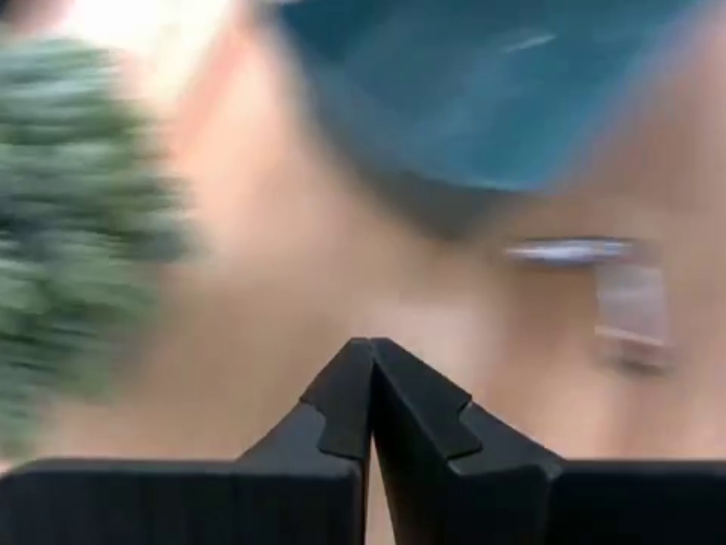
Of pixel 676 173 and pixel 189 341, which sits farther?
pixel 676 173

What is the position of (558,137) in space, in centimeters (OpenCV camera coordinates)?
(10.3, -7.1, 26.5)

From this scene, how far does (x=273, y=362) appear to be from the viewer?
22.6cm

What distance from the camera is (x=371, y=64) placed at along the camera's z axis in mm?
275

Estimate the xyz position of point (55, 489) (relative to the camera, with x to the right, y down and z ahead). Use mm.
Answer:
(-22, 16, 33)

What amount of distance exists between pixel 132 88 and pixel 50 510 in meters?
0.285

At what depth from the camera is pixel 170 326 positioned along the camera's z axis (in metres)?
0.229

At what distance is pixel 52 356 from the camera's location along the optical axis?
13.2cm

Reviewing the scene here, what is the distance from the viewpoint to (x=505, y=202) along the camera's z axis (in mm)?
253

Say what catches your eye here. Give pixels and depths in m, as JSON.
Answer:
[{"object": "teal tray", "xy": [478, 91], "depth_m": 0.272}]

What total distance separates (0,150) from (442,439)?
13.1 centimetres

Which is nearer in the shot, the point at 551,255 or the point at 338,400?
the point at 338,400

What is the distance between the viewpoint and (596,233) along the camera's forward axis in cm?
24.9

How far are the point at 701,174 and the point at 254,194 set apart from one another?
0.752 feet

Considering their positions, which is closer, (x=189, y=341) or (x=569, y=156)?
(x=189, y=341)

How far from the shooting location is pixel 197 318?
9.07 inches

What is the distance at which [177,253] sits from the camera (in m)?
0.172

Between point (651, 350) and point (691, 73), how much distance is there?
6.29 inches
